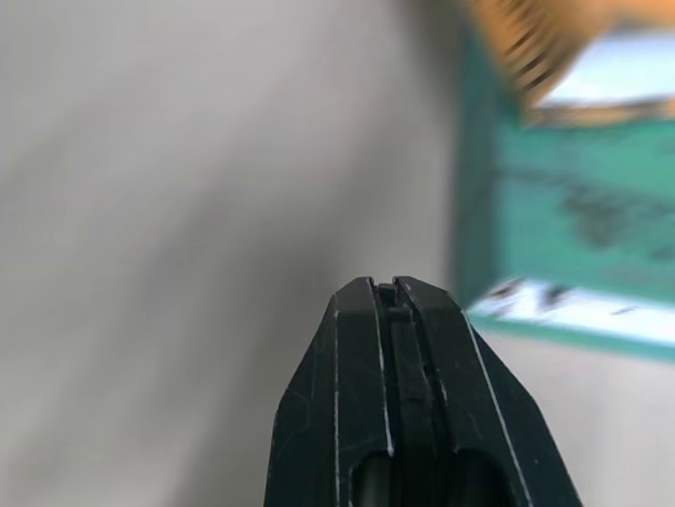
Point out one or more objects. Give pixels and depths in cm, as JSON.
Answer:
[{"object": "teal book", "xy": [609, 217], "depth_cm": 12.3}]

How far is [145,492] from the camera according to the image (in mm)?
107

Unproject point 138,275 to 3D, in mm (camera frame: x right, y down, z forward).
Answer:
(-51, 6, 129)

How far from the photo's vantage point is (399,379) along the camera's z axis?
0.066m

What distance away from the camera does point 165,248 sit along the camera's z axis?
0.134 m

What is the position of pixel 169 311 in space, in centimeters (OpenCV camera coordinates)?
(-4.2, 1.4, 12.6)

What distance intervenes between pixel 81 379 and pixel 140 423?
0.017m

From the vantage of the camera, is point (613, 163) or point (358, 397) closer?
point (358, 397)

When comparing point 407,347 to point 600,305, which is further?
point 600,305

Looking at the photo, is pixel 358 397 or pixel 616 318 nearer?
pixel 358 397

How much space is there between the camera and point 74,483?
0.350ft

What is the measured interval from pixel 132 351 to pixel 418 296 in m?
0.075

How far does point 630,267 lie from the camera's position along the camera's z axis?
120mm

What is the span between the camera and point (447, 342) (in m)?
0.069

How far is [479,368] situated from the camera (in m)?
0.066

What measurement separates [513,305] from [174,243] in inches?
3.48

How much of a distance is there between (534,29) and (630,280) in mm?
62

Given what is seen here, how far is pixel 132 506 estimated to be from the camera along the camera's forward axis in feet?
0.348
